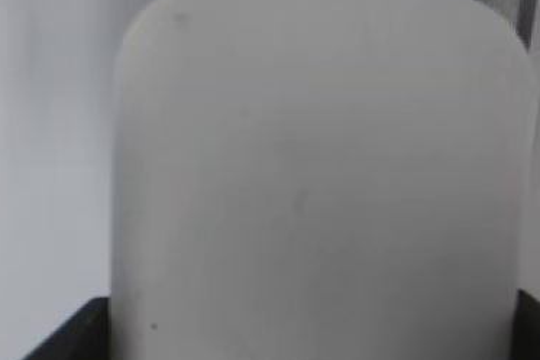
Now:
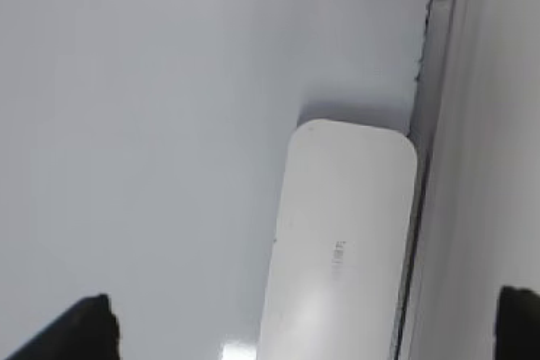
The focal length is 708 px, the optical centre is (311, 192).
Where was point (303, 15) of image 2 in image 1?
out of view
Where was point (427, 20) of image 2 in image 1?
out of view
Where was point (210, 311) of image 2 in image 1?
hidden
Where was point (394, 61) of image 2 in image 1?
out of view
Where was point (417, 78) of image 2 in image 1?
out of view
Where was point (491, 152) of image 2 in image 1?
out of view
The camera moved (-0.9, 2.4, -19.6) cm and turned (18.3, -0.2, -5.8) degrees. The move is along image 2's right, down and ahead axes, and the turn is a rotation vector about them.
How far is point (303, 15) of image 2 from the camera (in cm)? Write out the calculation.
In image 1: out of view, so can't triangulate
Depth by eye ≈ 36.2 cm
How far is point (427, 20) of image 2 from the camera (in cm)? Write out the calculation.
In image 1: out of view, so can't triangulate
Depth by eye ≈ 35.9 cm
